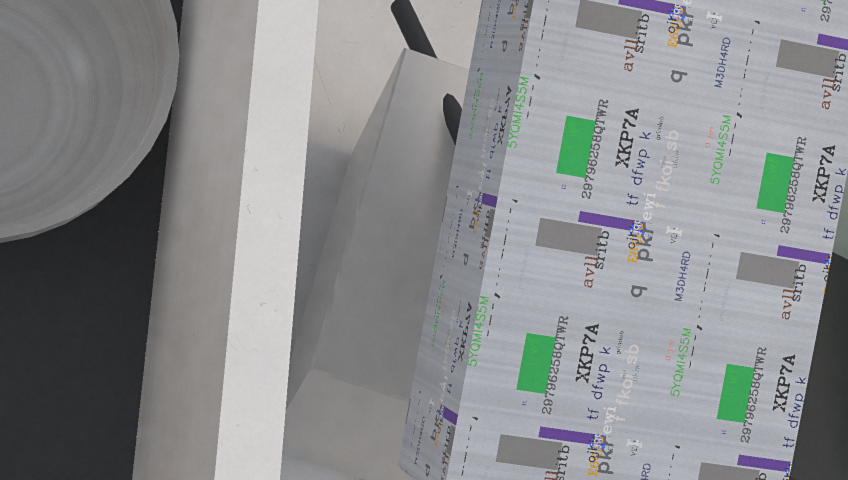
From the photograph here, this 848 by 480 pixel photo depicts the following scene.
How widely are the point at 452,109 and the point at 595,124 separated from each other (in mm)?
134

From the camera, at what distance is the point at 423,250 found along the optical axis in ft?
2.018

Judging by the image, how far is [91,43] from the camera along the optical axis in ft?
2.271

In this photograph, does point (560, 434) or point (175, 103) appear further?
point (175, 103)

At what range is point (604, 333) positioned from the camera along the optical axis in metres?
0.506

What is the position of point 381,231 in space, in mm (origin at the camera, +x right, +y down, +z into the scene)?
(-12, -2, 614)

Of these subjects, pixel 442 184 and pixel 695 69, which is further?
pixel 442 184

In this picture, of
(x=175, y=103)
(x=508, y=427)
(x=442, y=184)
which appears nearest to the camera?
(x=508, y=427)

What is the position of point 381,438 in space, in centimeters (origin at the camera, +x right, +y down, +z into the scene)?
(-1.2, 5.7, 63.2)

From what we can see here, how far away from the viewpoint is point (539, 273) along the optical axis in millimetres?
501

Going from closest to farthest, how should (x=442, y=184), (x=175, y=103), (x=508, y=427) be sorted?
(x=508, y=427) < (x=442, y=184) < (x=175, y=103)

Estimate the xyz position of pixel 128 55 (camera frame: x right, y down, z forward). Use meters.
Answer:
(-0.092, -0.058, 0.683)

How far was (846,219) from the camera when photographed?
742 millimetres

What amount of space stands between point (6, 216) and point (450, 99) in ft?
0.464

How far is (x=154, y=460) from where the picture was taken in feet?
1.925

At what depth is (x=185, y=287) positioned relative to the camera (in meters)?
0.564

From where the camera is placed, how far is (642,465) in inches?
20.17

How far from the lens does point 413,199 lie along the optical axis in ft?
2.034

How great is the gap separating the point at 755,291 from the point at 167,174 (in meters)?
0.233

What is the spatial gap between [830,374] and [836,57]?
0.665 ft

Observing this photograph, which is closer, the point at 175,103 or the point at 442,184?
the point at 442,184

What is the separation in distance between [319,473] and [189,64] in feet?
0.428

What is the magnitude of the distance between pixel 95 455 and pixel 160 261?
0.062 meters
